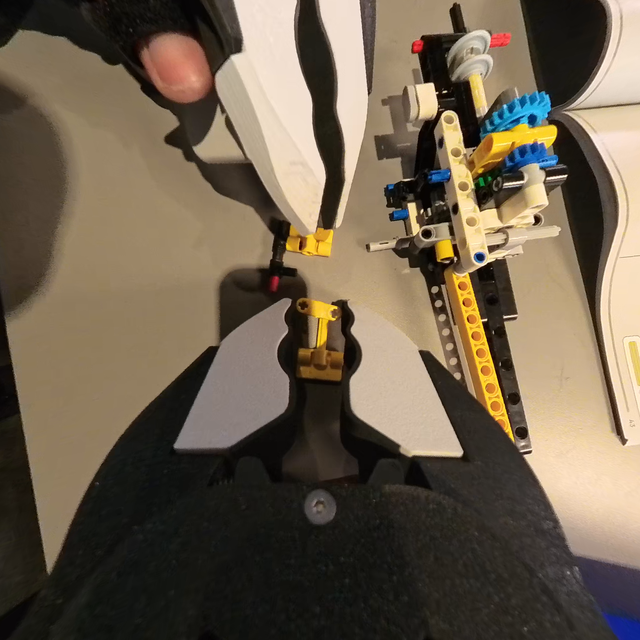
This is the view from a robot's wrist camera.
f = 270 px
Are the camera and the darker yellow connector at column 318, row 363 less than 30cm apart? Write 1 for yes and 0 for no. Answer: 1
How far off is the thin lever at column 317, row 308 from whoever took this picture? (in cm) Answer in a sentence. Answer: The thin lever at column 317, row 308 sits 13.4cm from the camera.
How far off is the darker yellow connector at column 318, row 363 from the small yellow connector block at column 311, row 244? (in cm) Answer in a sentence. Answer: The small yellow connector block at column 311, row 244 and the darker yellow connector at column 318, row 363 sit about 6.4cm from each other.
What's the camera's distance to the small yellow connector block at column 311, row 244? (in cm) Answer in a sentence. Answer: The small yellow connector block at column 311, row 244 sits 14.5cm from the camera.
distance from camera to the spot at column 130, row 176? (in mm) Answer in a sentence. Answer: The range from the camera to the spot at column 130, row 176 is 154mm.
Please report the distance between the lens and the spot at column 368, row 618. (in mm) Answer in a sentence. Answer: The camera is separated from the spot at column 368, row 618 by 38mm.
